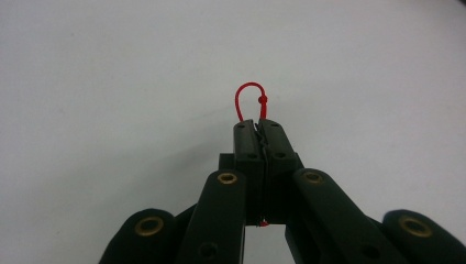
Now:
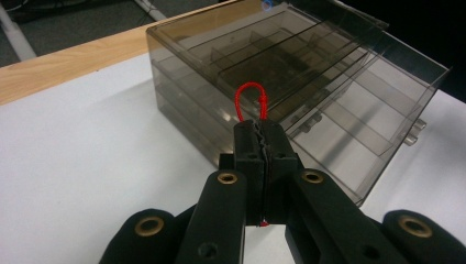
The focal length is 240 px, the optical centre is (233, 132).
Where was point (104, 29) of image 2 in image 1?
out of view
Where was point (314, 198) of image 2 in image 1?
on the gripper
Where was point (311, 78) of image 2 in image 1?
out of view
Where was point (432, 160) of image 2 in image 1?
out of view
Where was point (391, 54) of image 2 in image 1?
out of view
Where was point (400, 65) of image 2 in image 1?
out of view
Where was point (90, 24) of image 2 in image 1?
out of view
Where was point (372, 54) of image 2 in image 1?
out of view
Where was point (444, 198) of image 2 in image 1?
out of view
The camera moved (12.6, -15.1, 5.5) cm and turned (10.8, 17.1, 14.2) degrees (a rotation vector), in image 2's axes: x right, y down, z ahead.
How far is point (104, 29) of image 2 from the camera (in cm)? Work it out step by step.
In image 1: out of view, so can't triangulate
Depth ≈ 140.4 cm
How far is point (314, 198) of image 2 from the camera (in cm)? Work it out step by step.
In image 1: it moves with the camera, so can't triangulate
Depth ≈ 6.4 cm
